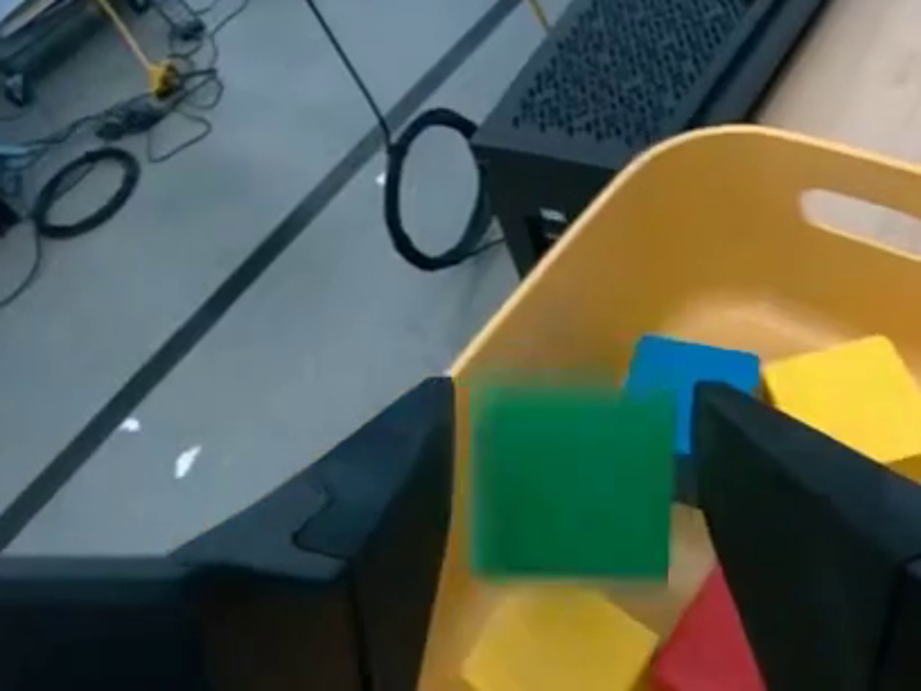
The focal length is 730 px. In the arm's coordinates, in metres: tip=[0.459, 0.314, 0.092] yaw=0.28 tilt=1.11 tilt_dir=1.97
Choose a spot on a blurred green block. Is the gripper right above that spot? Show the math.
Blurred green block: pixel (569, 479)
Where the gripper would land: (632, 579)
Error right in the image ≈ -0.001 m
Error up in the image ≈ -0.013 m, after correcting for the viewing angle (in raw pixels, the point is above the landing spot)
Image right, in the arm's axes = (cos(yaw), sin(yaw)) = (cos(0.28), sin(0.28)) = (0.961, 0.276)
Image up, in the arm's axes = (-sin(yaw), cos(yaw)) = (-0.276, 0.961)
Move = error right × image right + error up × image up = -0.001 × (0.961, 0.276) + (-0.013) × (-0.276, 0.961) = (0.003, -0.013) m
Target = tip + move = (0.459, 0.314) + (0.003, -0.013) = (0.462, 0.301) m
Length of the move = √(0.003² + (-0.013)²) = 0.013 m
Lined up (within 0.02 m)? 0.013 < 0.02, so yes
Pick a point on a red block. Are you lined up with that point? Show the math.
Red block: pixel (709, 637)
Where the gripper would land: (632, 579)
Error right in the image ≈ 0.013 m
Error up in the image ≈ -0.015 m
Image right, in the arm's axes = (cos(yaw), sin(yaw)) = (cos(0.28), sin(0.28)) = (0.961, 0.276)
Image up, in the arm's axes = (-sin(yaw), cos(yaw)) = (-0.276, 0.961)
Move = error right × image right + error up × image up = 0.013 × (0.961, 0.276) + (-0.015) × (-0.276, 0.961) = (0.017, -0.011) m
Target = tip + move = (0.459, 0.314) + (0.017, -0.011) = (0.476, 0.303) m
Length of the move = √(0.017² + (-0.011)²) = 0.02025 m
Lined up (within 0.02 m)? 0.02025 ≥ 0.02, so no
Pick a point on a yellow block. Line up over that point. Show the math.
Yellow block: pixel (858, 400)
Where the gripper would land: (632, 579)
Error right in the image ≈ 0.053 m
Error up in the image ≈ 0.028 m
Image right, in the arm's axes = (cos(yaw), sin(yaw)) = (cos(0.28), sin(0.28)) = (0.961, 0.276)
Image up, in the arm's axes = (-sin(yaw), cos(yaw)) = (-0.276, 0.961)
Move = error right × image right + error up × image up = 0.053 × (0.961, 0.276) + 0.028 × (-0.276, 0.961) = (0.043, 0.042) m
Target = tip + move = (0.459, 0.314) + (0.043, 0.042) = (0.502, 0.356) m
Length of the move = √(0.043² + 0.042²) = 0.060 m
Already lined up (within 0.02 m)? 0.060 ≥ 0.02, so no
